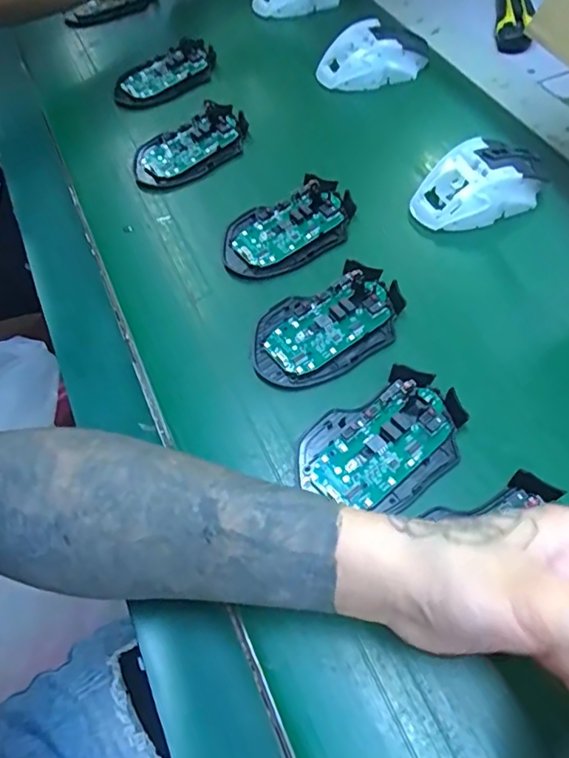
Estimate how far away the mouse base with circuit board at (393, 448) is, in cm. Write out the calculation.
Endpoints: (303, 489), (433, 374)
Actual span ≈ 10.8 cm
Span in pixels = √((433 − 303)² + (489 − 374)²) = 174 px
Focal length ≈ 540 px
Depth = focal length × actual span ÷ span in pixels = 540 × 10.8 ÷ 174 = 33.5 cm
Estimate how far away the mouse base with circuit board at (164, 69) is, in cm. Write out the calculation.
Endpoints: (115, 101), (215, 51)
Actual span ≈ 11.8 cm
Span in pixels = √((215 − 115)² + (101 − 51)²) = 112 px
Depth = focal length × actual span ÷ span in pixels = 540 × 11.8 ÷ 112 = 56.9 cm
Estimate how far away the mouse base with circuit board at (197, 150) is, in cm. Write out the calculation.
Endpoints: (137, 185), (243, 113)
Actual span ≈ 11.9 cm
Span in pixels = √((243 − 137)² + (185 − 113)²) = 128 px
Depth = focal length × actual span ÷ span in pixels = 540 × 11.9 ÷ 128 = 50.2 cm
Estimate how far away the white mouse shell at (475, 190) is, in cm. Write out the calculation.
Endpoints: (408, 208), (539, 159)
Actual span ≈ 11.3 cm
Span in pixels = √((539 − 408)² + (208 − 159)²) = 140 px
Depth = focal length × actual span ÷ span in pixels = 540 × 11.3 ÷ 140 = 43.6 cm
